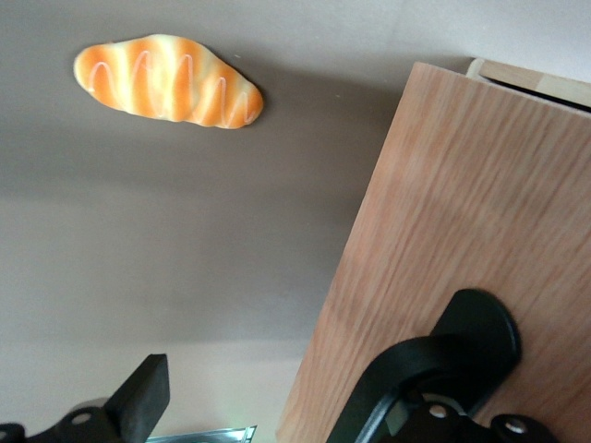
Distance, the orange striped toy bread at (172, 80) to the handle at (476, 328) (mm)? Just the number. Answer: 245
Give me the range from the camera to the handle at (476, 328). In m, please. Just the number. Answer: 0.123
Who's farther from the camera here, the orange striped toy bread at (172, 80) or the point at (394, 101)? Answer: point at (394, 101)
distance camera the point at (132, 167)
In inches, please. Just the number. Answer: 12.6
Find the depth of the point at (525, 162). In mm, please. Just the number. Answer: 115
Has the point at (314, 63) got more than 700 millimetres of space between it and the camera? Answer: No
